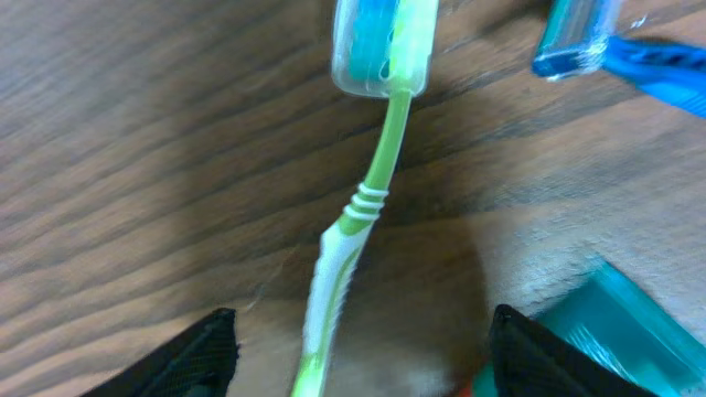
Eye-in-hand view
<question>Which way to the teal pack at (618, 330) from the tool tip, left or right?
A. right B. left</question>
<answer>A</answer>
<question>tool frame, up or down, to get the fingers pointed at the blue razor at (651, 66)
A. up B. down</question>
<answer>A</answer>
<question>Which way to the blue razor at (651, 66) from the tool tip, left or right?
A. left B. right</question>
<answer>B</answer>
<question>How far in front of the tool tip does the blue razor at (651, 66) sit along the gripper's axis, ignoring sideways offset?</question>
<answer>0.017 metres</answer>
